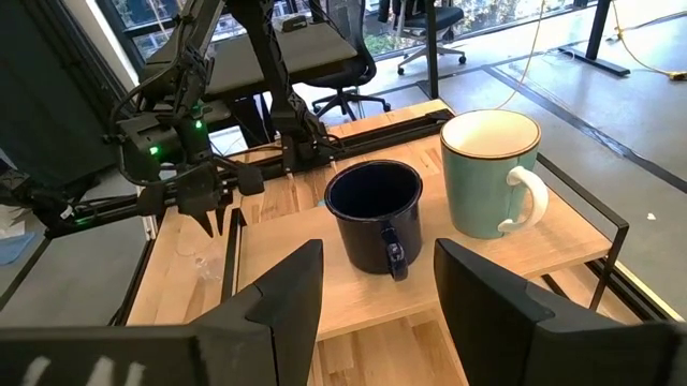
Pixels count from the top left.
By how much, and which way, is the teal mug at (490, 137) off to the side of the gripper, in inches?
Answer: Looks like 5.0in right.
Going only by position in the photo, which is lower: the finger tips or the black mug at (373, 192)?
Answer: In the photo, the finger tips appear lower than the black mug at (373, 192).
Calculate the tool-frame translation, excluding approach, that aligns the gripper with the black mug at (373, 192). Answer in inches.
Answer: Go 0.7in right and 3.5in down.
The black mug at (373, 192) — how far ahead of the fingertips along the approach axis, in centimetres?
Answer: 29.0cm forward.
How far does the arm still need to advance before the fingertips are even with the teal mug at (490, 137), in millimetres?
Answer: About 243mm.
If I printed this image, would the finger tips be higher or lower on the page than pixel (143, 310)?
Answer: In the image, the finger tips appear higher than pixel (143, 310).
